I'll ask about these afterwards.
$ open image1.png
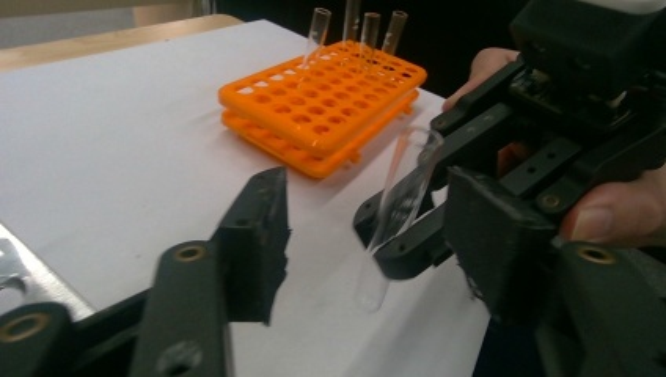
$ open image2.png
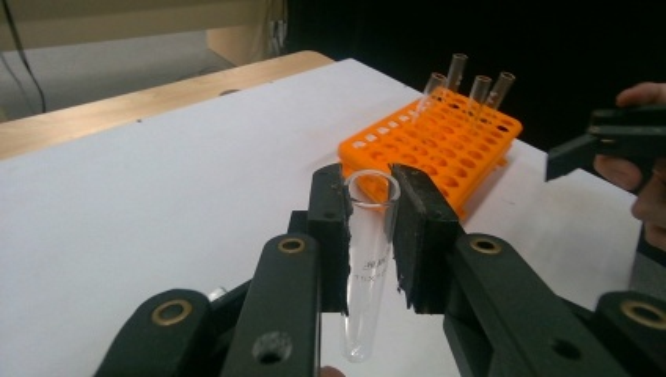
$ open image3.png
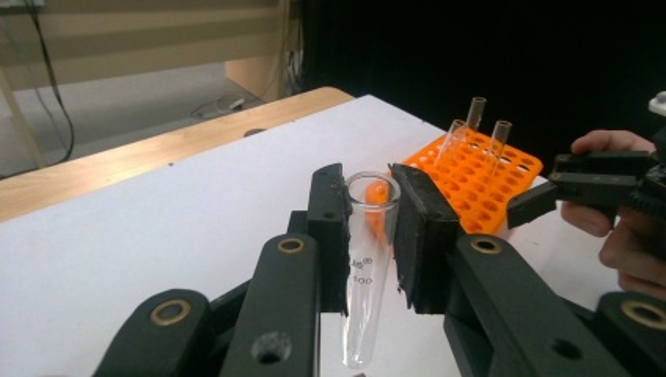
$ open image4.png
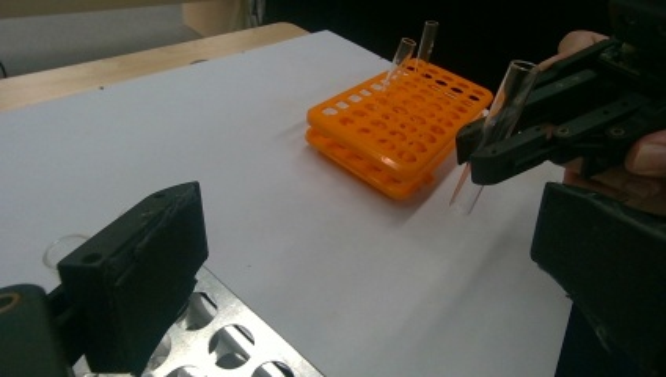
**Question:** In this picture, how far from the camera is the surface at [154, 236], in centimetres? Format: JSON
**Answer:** {"answer_cm": 6.9}

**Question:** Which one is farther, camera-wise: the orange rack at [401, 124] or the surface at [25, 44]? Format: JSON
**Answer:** {"answer": "surface at [25, 44]"}

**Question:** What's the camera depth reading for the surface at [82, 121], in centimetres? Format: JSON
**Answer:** {"answer_cm": 33.4}

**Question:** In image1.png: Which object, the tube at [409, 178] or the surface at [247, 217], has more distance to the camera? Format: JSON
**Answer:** {"answer": "tube at [409, 178]"}

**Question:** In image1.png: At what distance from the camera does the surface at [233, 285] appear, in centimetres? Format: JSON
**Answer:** {"answer_cm": 7.7}

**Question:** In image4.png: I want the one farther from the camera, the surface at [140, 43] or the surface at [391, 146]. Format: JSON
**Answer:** {"answer": "surface at [140, 43]"}

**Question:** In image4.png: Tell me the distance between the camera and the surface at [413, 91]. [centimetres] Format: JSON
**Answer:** {"answer_cm": 40.3}

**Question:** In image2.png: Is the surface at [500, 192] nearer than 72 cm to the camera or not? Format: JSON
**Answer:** {"answer": true}

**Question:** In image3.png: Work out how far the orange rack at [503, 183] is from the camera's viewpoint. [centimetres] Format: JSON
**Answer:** {"answer_cm": 38.8}

